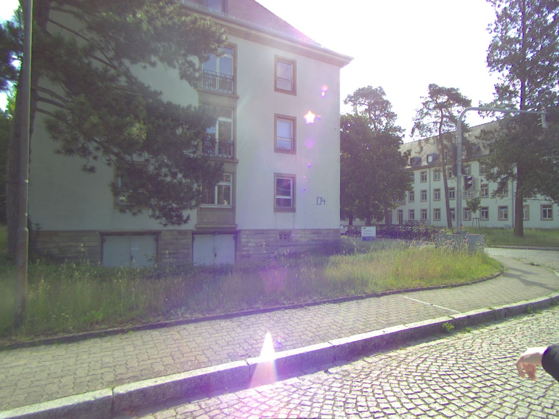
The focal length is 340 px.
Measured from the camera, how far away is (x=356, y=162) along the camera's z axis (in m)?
36.9

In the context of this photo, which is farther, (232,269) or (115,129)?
(232,269)

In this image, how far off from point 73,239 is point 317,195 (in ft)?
43.7

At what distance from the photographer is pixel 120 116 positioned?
333 inches

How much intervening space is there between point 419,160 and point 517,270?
6043cm

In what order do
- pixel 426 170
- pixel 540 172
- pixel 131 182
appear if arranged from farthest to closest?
pixel 426 170, pixel 540 172, pixel 131 182

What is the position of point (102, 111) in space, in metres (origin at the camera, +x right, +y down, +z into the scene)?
(-3.85, -2.05, 7.73)

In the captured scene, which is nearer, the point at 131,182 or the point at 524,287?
the point at 524,287

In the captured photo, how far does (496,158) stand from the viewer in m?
25.4

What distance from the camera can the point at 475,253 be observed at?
1175 centimetres

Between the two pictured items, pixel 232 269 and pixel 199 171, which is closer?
pixel 232 269

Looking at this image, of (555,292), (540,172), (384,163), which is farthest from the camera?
(384,163)

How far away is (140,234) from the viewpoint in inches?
689

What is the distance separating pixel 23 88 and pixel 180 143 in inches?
195

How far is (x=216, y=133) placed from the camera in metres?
19.2

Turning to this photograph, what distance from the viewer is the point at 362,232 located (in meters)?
23.8

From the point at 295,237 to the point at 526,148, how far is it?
18222mm

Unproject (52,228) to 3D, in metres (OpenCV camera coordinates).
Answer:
(-9.85, 0.81, 15.52)

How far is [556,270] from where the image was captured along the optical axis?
10655 mm

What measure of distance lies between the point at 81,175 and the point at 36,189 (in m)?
1.75

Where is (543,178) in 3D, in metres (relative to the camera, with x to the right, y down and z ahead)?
(17.32, -1.92, 21.63)

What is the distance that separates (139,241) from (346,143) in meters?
24.2

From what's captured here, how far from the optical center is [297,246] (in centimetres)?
2127
